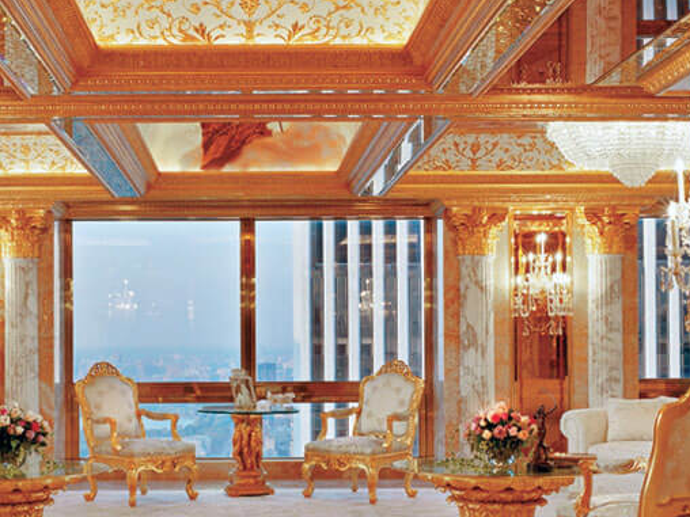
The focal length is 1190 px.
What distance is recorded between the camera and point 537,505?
9.49 meters

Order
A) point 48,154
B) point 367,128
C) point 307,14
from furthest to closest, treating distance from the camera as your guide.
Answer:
point 48,154 > point 367,128 > point 307,14

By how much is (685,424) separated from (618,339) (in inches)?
251

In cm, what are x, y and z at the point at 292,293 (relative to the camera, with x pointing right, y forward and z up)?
(-60, 1353, -40)

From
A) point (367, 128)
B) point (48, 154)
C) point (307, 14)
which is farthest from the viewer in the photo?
point (48, 154)

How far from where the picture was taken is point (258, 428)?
1178cm

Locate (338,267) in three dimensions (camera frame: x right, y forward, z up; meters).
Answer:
(-0.07, 13.56, -0.11)

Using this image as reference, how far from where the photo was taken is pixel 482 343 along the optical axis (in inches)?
508

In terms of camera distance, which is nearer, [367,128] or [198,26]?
[198,26]

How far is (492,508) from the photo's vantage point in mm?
9297

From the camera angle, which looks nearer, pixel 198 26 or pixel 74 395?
pixel 198 26

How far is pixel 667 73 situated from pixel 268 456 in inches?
319

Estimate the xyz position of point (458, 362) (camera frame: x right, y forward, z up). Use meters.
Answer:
(1.21, 12.88, -1.12)

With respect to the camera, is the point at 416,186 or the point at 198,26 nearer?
the point at 198,26

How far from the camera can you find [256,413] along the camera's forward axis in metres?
11.6

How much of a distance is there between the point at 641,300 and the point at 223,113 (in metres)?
7.19

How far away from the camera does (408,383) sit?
39.7 ft

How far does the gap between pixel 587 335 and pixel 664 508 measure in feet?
21.2

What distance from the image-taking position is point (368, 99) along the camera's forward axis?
303 inches

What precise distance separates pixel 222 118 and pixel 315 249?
575 centimetres

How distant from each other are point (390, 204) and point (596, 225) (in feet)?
7.36

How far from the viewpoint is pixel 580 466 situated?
305 inches

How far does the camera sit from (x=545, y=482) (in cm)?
902
